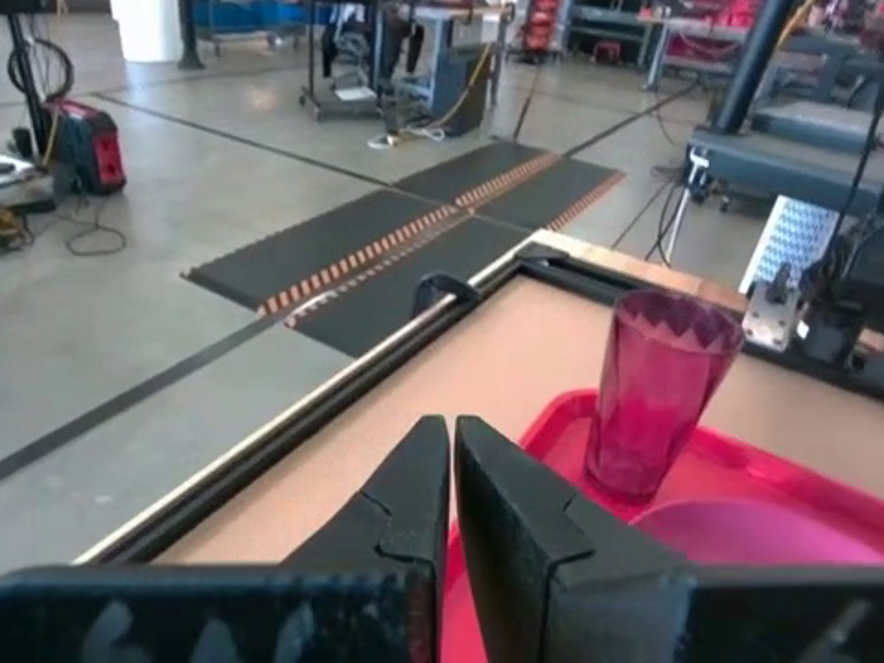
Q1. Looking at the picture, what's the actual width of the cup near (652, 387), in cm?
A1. About 7.3 cm, judging by the image.

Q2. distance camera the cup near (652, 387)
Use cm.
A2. The cup near (652, 387) sits about 41.5 cm away.

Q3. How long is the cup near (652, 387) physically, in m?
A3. I'd say 0.167 m.

